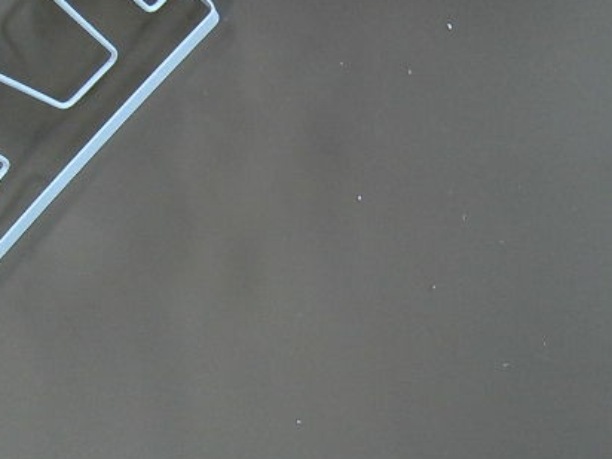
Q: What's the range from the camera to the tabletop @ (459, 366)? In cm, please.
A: 38.3 cm.
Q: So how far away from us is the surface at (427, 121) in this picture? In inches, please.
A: 15.6 in.
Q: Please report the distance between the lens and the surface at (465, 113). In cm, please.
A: 39.5 cm.
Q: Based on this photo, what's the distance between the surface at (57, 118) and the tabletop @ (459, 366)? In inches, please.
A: 10.6 in.
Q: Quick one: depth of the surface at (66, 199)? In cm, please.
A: 40.3 cm.
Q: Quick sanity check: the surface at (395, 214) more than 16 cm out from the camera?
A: Yep.
